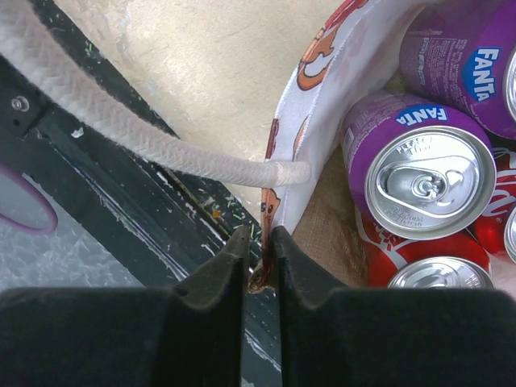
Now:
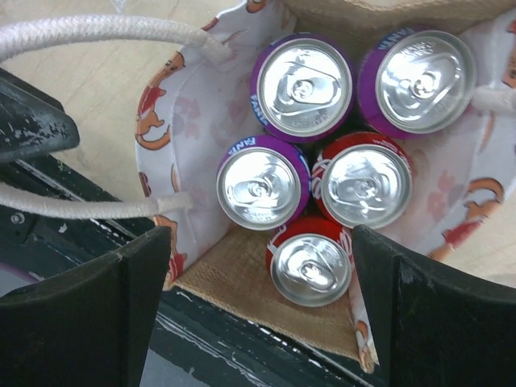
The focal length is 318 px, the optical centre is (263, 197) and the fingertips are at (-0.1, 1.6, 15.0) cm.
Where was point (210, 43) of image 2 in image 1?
out of view
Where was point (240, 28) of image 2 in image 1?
out of view
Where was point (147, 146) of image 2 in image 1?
[301, 82]
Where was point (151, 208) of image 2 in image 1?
[271, 179]
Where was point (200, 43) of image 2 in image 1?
out of view
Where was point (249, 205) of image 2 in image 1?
[401, 202]
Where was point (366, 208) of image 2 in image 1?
out of view
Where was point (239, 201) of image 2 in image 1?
[391, 194]
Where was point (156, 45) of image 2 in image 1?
out of view
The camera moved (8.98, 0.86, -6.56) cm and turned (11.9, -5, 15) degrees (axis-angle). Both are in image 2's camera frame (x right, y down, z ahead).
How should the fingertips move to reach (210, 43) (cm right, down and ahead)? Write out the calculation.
Match in image 1: out of view, so can't triangulate
Estimated depth ≈ 16.2 cm
Right of the camera ≈ -2.7 cm
Down from the camera ≈ -8.0 cm
From the fingertips = (right, down, depth) - fingertips = (-2.7, -8.0, 16.2) - (-0.1, 1.6, 15.0) = (-2.6, -9.6, 1.2) cm
Is that point where the fingertips would close? no
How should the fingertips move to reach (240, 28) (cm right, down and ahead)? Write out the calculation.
Match in image 1: out of view, so can't triangulate
Estimated depth ≈ 16.6 cm
Right of the camera = (x - centre x) · depth / focal length = (240 - 263) · 16.6 / 318 = -1.2 cm
Down from the camera = (y - centre y) · depth / focal length = (28 - 197) · 16.6 / 318 = -8.8 cm
From the fingertips = (right, down, depth) - fingertips = (-1.2, -8.8, 16.6) - (-0.1, 1.6, 15.0) = (-1.1, -10.4, 1.6) cm
Is that point where the fingertips would close? no
